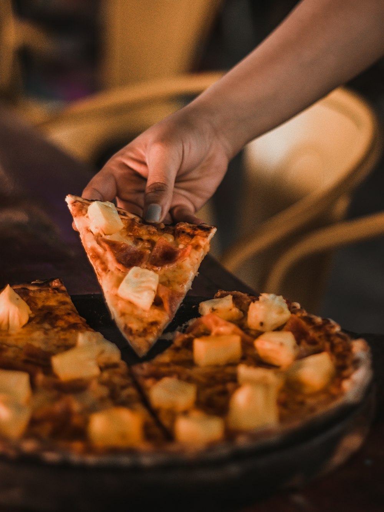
Input: What's the range from the camera to the pizza at pixel <252, 370>?
Output: 0.591 metres
Input: What's the range from the camera to the pineapple chunk at pixel <116, 428>?
Output: 0.537 metres
Input: What's the range from the camera to the point at <267, 81>?
Output: 0.887 metres
